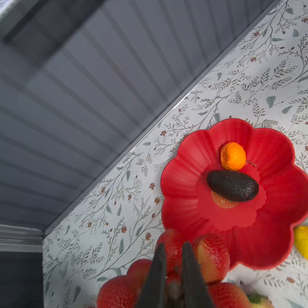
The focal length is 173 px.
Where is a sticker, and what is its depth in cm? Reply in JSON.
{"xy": [221, 204], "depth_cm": 33.5}
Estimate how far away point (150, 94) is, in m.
0.509
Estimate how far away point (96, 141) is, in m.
0.507
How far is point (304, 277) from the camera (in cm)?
24.4
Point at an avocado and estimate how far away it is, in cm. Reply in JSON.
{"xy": [233, 185], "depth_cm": 29.1}
